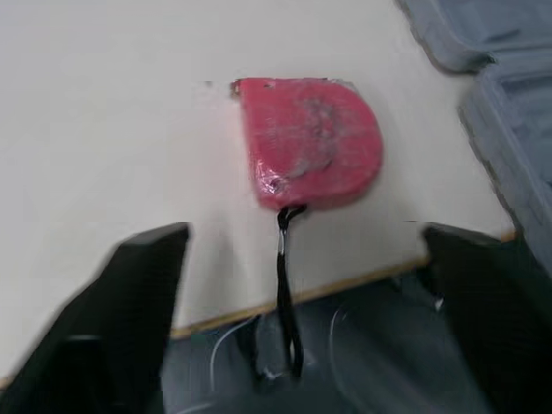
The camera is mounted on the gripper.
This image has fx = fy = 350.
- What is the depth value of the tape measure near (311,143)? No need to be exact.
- 14 centimetres
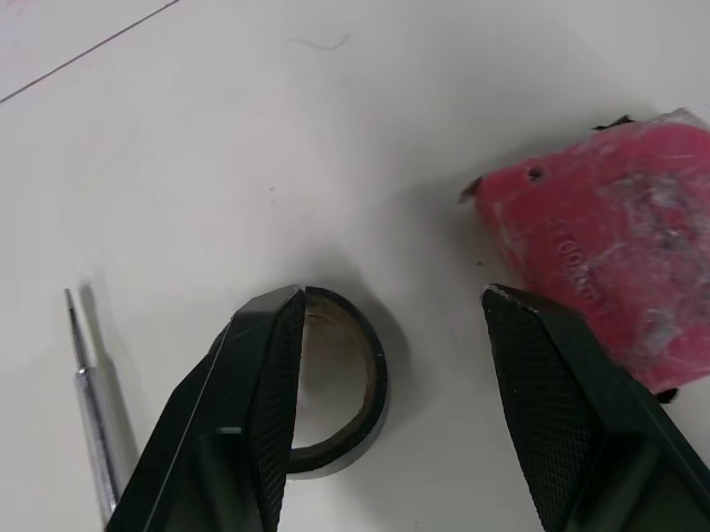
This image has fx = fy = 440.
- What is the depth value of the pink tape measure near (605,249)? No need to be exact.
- 9 centimetres
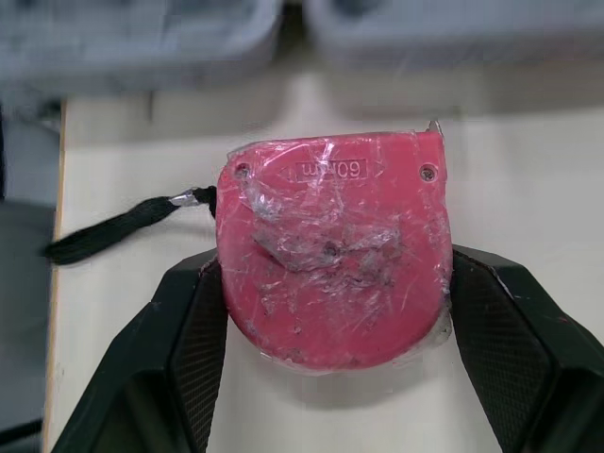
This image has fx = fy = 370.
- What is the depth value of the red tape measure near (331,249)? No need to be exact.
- 9 centimetres
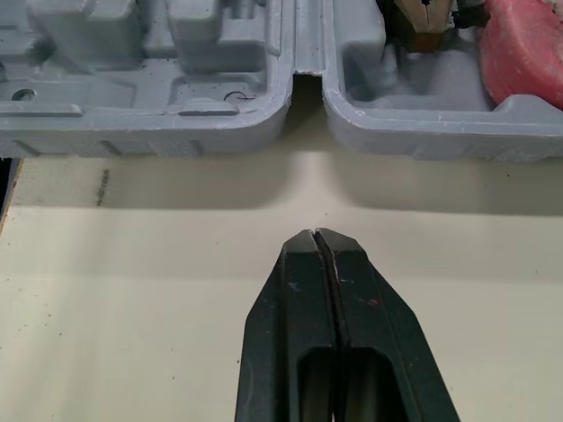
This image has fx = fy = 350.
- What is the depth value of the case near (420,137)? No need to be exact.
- 9 centimetres
